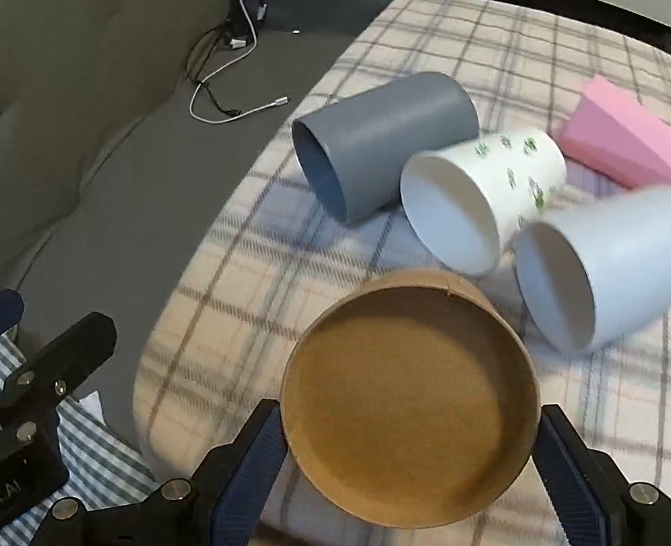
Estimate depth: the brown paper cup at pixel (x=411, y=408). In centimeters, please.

Approximately 10.9 centimeters.

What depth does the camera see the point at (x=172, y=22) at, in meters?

Estimated at 0.729 meters.

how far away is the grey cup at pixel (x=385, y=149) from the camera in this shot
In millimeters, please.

The camera is 219 millimeters from the grey cup at pixel (x=385, y=149).

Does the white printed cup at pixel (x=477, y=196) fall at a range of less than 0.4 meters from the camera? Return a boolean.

True

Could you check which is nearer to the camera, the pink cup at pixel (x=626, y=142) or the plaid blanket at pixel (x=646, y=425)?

The plaid blanket, it seems.

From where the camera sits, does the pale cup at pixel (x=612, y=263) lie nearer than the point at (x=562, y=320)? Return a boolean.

True

